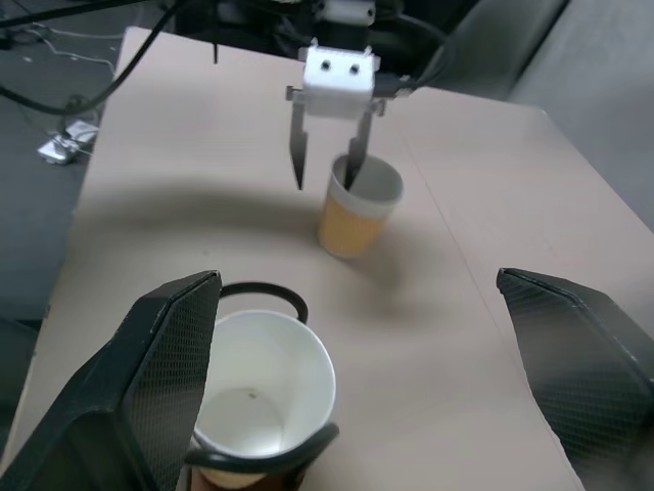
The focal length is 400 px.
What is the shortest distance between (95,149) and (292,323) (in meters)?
0.318

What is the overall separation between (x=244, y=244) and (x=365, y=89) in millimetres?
177

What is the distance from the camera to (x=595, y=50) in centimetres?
84.9

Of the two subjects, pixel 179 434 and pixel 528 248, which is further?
pixel 528 248

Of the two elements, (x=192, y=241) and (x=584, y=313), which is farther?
(x=192, y=241)

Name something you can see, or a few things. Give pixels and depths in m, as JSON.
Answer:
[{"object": "cup", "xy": [357, 210], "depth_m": 0.341}]

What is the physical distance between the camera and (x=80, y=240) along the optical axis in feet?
1.070

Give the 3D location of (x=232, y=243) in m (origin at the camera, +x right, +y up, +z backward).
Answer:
(-0.084, 0.001, -0.368)

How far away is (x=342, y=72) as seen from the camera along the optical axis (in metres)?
0.269

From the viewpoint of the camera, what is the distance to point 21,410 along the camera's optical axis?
0.243 m

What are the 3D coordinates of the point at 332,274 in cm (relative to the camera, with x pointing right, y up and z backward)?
(0.8, -2.8, -37.8)

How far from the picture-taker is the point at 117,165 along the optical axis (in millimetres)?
391

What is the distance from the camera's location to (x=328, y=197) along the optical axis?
36.2 cm

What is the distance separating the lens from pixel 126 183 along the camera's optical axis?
37.9 cm

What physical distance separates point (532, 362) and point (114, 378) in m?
0.081

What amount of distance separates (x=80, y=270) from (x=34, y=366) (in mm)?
79

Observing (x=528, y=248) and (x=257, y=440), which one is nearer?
(x=257, y=440)

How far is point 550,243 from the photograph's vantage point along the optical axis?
1.674 feet
